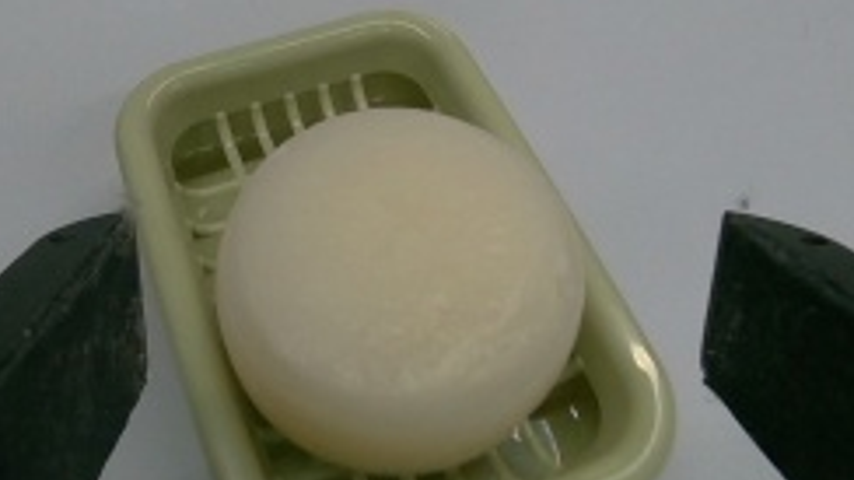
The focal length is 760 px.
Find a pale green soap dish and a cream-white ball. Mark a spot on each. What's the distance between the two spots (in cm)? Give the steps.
Pale green soap dish: pixel (204, 99), depth ≈ 17.7 cm
Cream-white ball: pixel (344, 345), depth ≈ 12.7 cm
Offset in the image plane ≈ 5.8 cm
Depth offset = 17.7 − 12.7 = 5.0 cm
Total distance = √(offset in the image plane² + depth offset²) = √(5.8² + 5.0²) = 7.7 cm
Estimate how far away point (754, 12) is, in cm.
23.6
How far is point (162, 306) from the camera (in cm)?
14.7
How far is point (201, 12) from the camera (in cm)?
22.6
